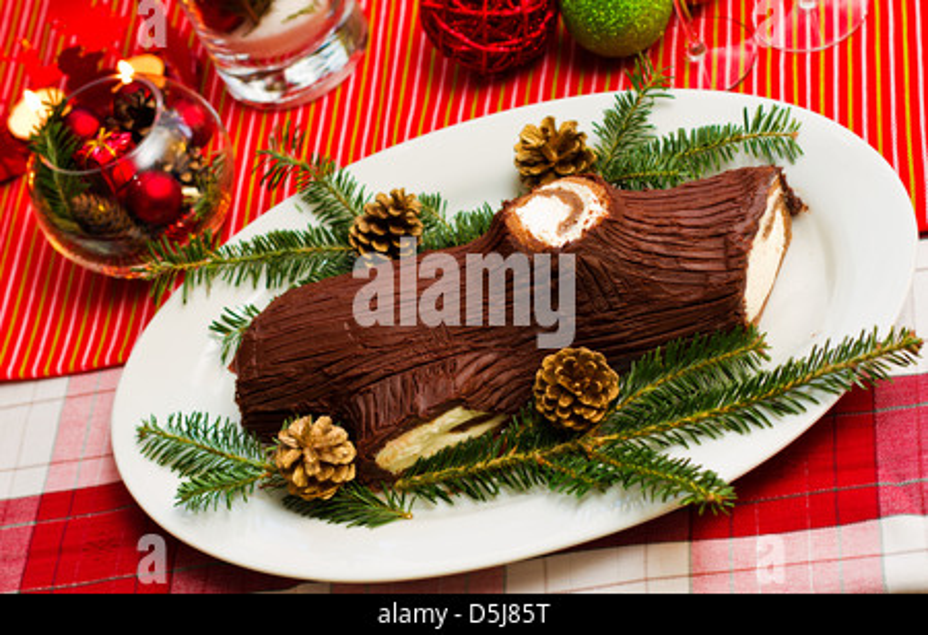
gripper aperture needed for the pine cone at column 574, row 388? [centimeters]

3.7 centimeters

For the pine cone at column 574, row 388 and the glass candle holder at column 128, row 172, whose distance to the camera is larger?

the glass candle holder

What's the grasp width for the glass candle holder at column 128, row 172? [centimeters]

11.0 centimeters

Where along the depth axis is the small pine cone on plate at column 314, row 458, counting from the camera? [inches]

28.7 inches

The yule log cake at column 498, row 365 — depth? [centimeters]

74.5 centimeters

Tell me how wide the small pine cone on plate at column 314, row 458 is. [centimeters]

3.9 centimeters

